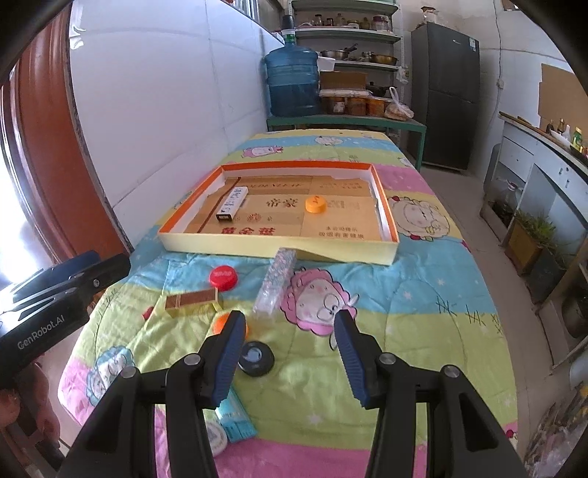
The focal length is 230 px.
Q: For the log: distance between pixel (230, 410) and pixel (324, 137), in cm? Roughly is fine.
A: Approximately 73 cm.
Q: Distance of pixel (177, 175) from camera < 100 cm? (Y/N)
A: Y.
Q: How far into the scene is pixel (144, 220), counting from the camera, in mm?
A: Approximately 329 mm.
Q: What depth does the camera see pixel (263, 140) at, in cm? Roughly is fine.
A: Approximately 68 cm.
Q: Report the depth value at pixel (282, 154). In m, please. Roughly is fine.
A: Approximately 0.53 m.
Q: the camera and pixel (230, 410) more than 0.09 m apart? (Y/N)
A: Y.
